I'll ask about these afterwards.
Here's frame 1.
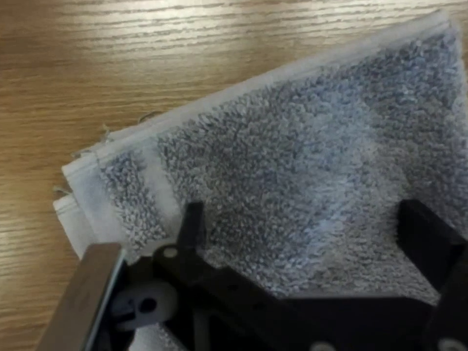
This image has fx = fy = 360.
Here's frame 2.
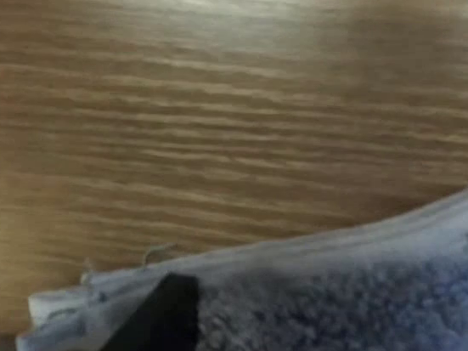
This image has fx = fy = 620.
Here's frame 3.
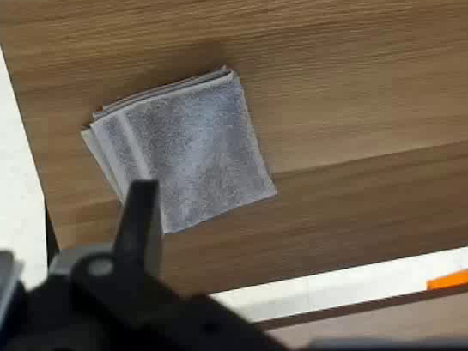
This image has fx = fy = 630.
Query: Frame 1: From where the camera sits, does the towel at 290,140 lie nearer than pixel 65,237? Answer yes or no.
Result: yes
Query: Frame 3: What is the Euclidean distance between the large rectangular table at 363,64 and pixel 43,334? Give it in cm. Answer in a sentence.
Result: It's about 64.2 cm.
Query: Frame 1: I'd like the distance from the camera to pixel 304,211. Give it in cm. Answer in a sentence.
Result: The camera is 16.5 cm from pixel 304,211.
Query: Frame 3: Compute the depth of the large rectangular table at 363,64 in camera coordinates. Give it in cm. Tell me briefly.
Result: 70.4 cm, roughly.
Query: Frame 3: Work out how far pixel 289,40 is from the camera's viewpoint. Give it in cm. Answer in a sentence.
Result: The depth is 67.6 cm.
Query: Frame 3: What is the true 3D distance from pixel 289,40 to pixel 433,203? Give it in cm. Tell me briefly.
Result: About 30.6 cm.
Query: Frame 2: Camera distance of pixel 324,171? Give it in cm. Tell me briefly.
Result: Somewhere near 16.3 cm.
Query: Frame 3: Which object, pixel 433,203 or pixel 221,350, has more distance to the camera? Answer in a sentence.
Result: Pixel 433,203 is more distant.
